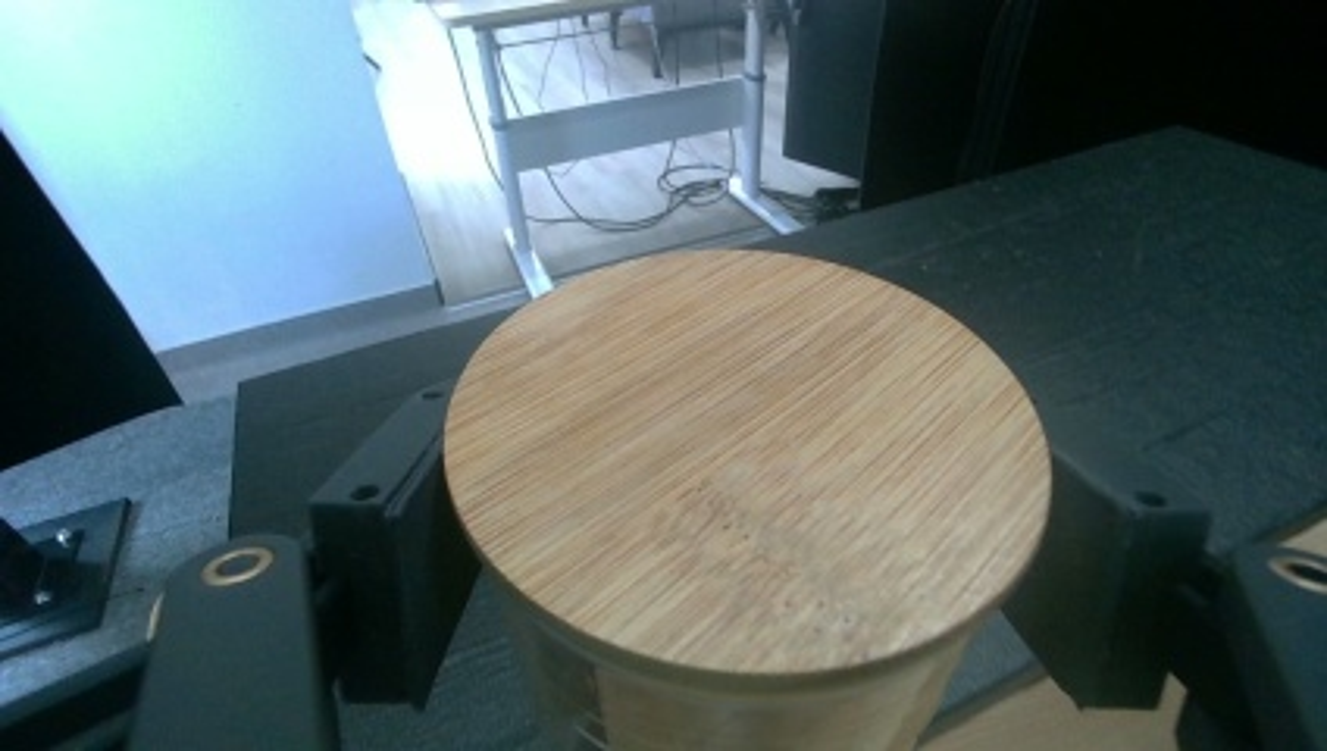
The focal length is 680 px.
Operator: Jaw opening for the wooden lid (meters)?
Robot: 0.05 m
